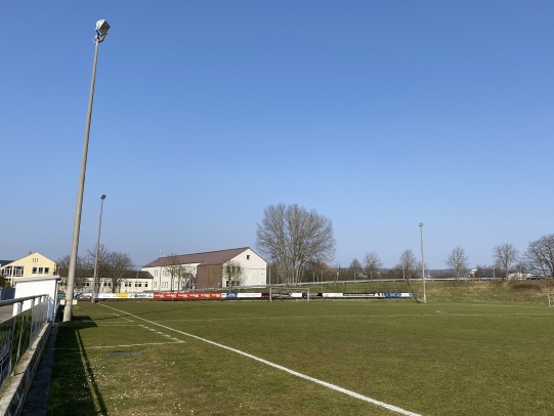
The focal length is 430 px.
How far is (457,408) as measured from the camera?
562cm

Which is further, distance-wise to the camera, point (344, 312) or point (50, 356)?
point (344, 312)

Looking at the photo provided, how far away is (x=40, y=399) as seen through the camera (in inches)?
239

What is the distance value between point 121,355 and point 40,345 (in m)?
1.71

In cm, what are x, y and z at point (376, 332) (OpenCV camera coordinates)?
(378, 475, 1601)

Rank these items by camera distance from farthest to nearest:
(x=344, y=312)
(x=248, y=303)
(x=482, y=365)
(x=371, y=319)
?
1. (x=248, y=303)
2. (x=344, y=312)
3. (x=371, y=319)
4. (x=482, y=365)

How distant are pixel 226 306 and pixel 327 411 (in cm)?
3391

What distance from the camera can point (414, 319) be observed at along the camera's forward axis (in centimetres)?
2364

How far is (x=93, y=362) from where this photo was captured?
9.04 m

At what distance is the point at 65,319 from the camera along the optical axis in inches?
764

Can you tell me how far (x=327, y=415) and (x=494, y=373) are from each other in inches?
181

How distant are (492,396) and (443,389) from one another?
27.5 inches

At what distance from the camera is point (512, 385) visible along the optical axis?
7057 mm

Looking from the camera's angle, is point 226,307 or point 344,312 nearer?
point 344,312

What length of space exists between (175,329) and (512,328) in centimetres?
1446

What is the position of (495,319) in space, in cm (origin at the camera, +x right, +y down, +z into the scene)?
(1265, 647, 2423)

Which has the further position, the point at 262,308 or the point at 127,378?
the point at 262,308

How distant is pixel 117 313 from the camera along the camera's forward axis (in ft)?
87.7

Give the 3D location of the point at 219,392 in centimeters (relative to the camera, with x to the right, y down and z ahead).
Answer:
(-87, 283, 648)

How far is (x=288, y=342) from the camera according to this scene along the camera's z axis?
12.7 meters

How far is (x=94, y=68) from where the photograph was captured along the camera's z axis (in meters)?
21.3

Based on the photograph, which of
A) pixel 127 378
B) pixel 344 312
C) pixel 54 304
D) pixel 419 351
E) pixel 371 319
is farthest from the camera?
pixel 344 312

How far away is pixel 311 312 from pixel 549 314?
57.6 ft
